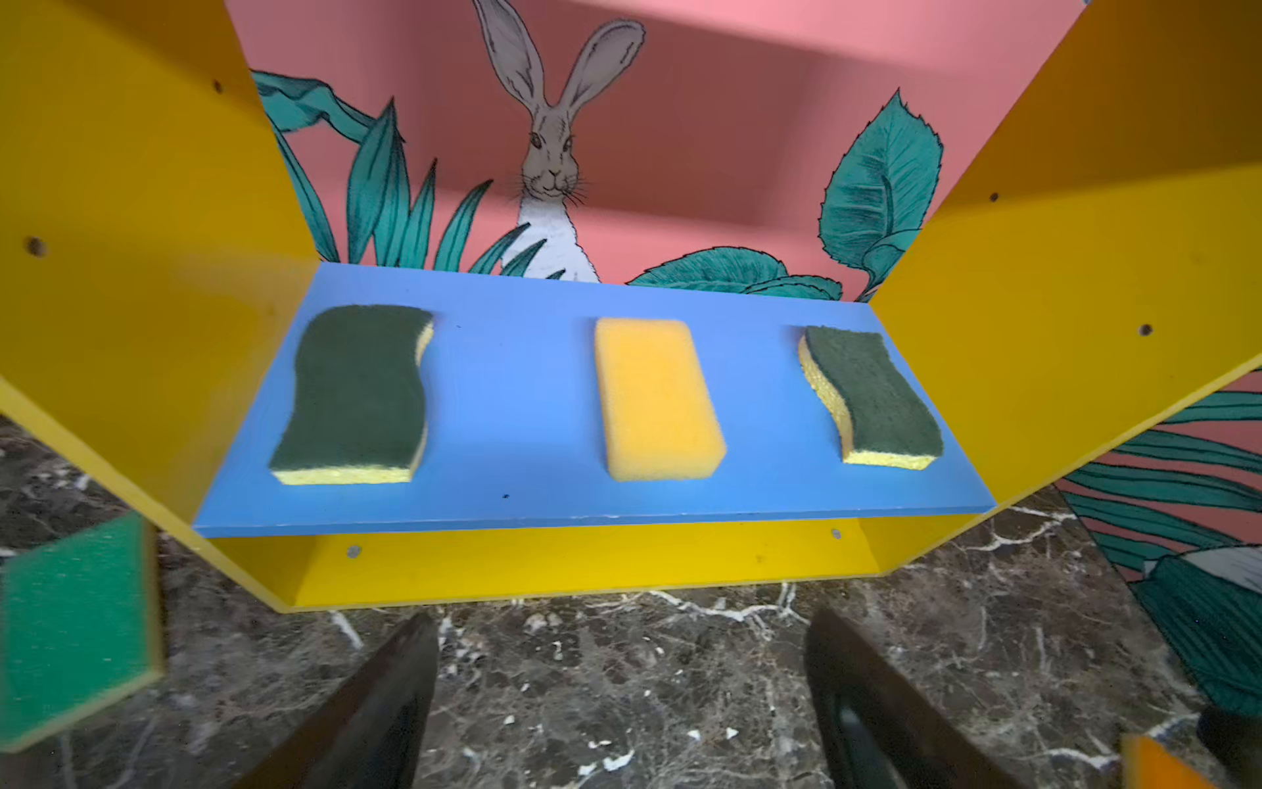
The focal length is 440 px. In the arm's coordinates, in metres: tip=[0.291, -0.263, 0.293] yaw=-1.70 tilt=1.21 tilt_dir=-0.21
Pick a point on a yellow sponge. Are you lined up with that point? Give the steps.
Yellow sponge: at (656, 400)
Spot straight below the gripper: (528, 756)
Error right in the image ~ 0.051 m
Error up in the image ~ 0.158 m
Image right, in the arm's axes = (cos(yaw), sin(yaw)) = (cos(-1.70), sin(-1.70)) = (-0.129, -0.992)
Image up, in the arm's axes = (-sin(yaw), cos(yaw)) = (0.992, -0.129)
Move = error right * image right + error up * image up = 0.051 * (-0.129, -0.992) + 0.158 * (0.992, -0.129) = (0.150, -0.071) m
Goal = tip + move = (0.291, -0.263) + (0.150, -0.071) = (0.441, -0.334) m
Distance to move = sqrt(0.150**2 + (-0.071)**2) = 0.166 m
Lined up (within 0.02 m)? 0.166 >= 0.02, so no
